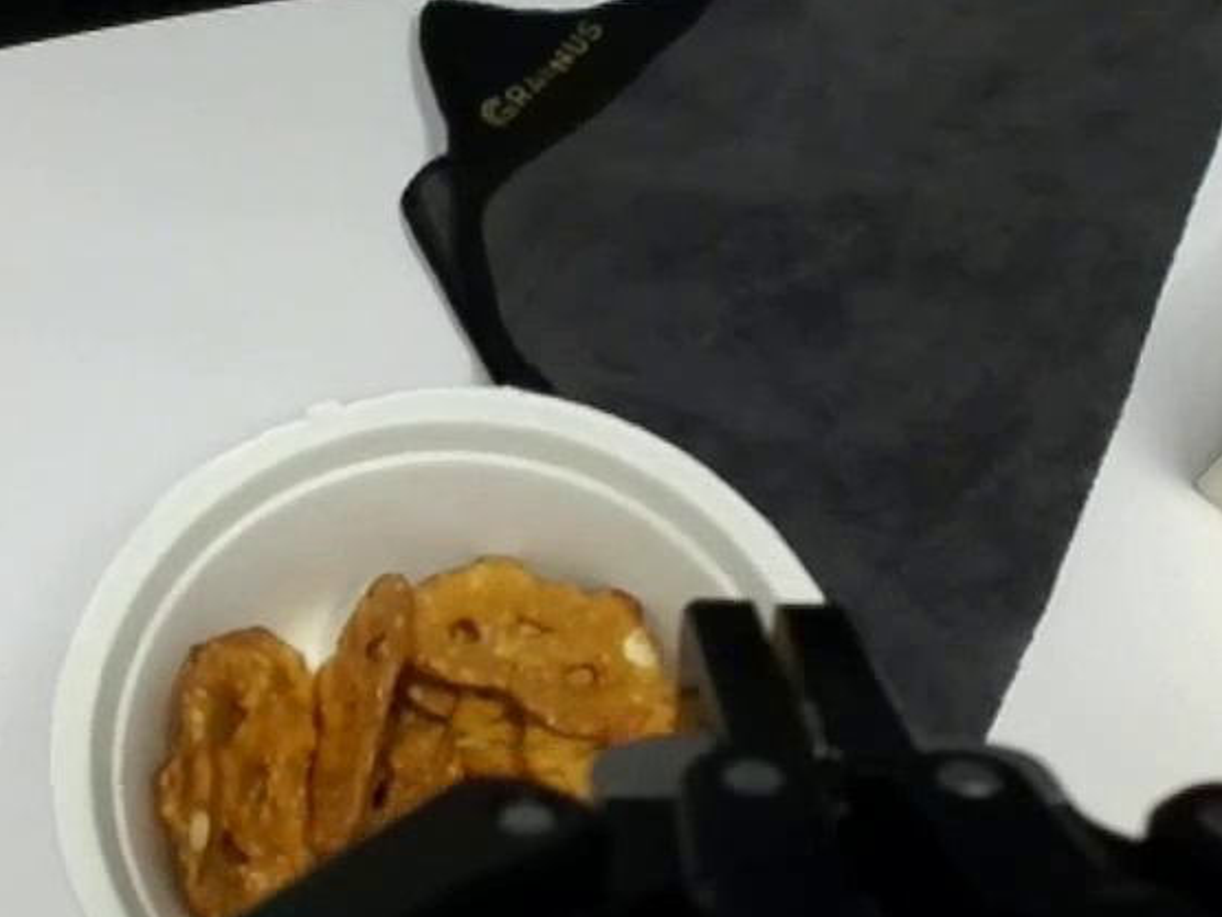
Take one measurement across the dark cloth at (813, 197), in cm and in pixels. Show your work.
Physical span ~ 20.9 cm
Endpoints: (422, 59), (1151, 318)
Span in the image = sqrt((1151 - 422)**2 + (318 - 59)**2) = 774 px
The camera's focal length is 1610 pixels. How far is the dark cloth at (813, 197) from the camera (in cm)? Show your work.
Depth = focal length * physical span / span in the image = 1610 * 20.9 / 774 = 43.5 cm
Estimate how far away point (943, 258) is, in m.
0.426
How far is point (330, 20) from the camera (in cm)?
47.1
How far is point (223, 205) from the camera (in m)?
0.436
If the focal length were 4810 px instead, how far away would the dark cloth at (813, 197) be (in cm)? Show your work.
Depth = focal length * physical span / span in the image = 4810 * 20.9 / 774 = 129.9 cm
